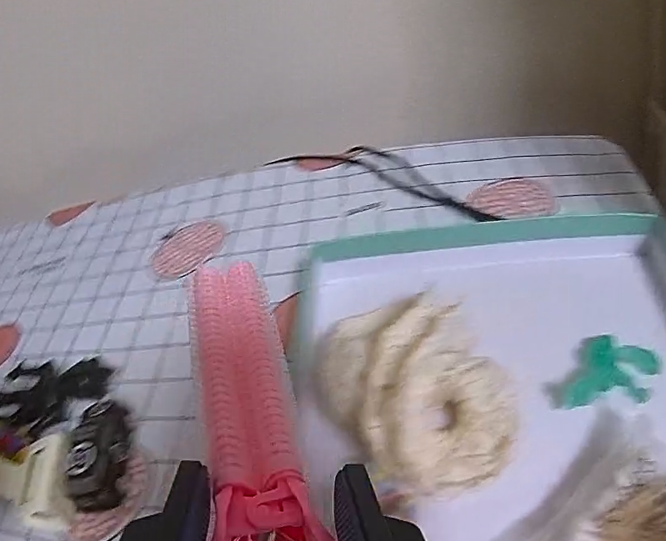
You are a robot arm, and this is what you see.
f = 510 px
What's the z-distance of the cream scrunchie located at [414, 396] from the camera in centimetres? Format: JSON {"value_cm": 20.9}
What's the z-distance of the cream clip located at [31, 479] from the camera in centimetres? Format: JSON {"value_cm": 23.1}
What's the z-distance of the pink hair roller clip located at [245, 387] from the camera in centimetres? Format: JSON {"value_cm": 13.2}
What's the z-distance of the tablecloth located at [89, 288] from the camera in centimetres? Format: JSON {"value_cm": 40.2}
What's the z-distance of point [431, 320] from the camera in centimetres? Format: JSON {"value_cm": 23.2}
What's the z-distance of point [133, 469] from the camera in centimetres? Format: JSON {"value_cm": 26.0}
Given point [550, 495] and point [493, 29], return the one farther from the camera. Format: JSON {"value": "point [493, 29]"}
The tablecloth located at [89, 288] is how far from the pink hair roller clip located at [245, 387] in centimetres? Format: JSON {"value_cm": 32.7}
